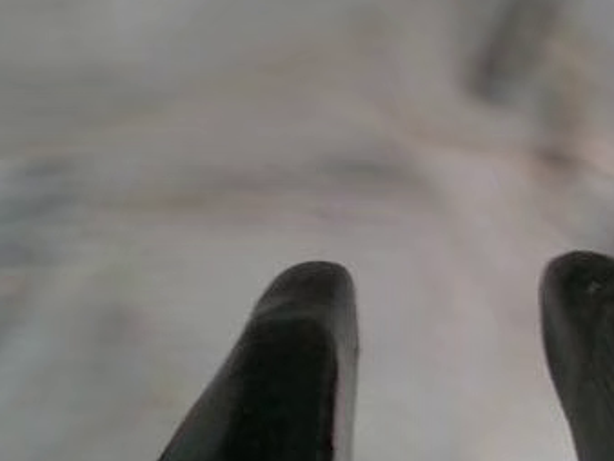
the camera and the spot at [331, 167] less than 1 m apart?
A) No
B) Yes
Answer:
B
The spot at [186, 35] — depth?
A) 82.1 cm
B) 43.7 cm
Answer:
A
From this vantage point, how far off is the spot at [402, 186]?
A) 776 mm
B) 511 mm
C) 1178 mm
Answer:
A
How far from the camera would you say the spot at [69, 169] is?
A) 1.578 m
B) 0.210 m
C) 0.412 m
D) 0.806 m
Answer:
D
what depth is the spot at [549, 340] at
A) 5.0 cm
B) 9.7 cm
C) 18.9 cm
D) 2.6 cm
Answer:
B
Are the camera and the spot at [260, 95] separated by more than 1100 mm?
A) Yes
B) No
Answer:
B
